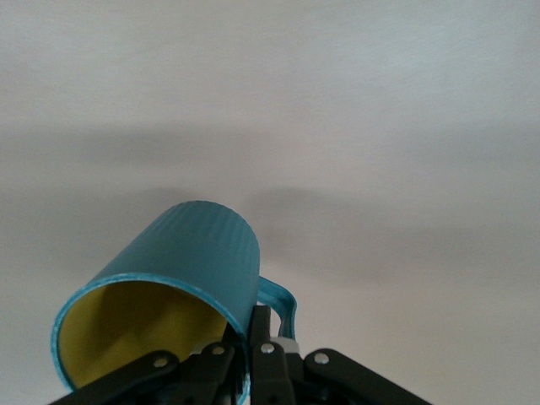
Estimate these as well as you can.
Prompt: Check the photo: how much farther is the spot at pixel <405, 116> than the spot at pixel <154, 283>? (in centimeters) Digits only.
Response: 7.0

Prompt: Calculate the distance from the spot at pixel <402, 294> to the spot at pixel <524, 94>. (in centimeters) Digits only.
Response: 20.1

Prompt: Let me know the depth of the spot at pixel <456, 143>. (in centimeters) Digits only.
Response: 27.5

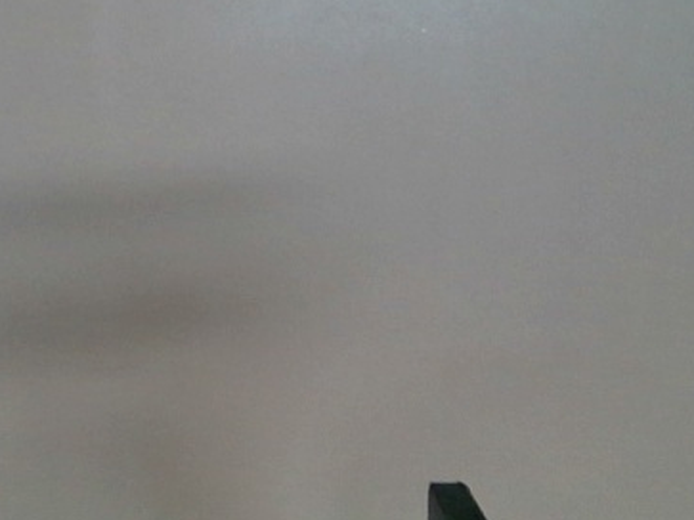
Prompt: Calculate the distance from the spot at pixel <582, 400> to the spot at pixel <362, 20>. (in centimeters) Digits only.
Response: 39.2

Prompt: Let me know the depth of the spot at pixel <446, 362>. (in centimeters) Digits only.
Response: 68.2

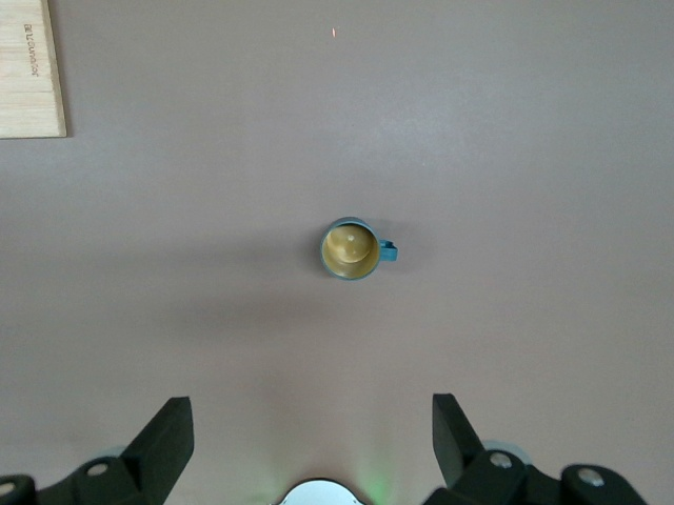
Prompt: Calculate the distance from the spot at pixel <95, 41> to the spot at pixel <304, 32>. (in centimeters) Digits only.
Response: 31.4

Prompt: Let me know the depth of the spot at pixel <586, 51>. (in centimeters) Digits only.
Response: 57.8

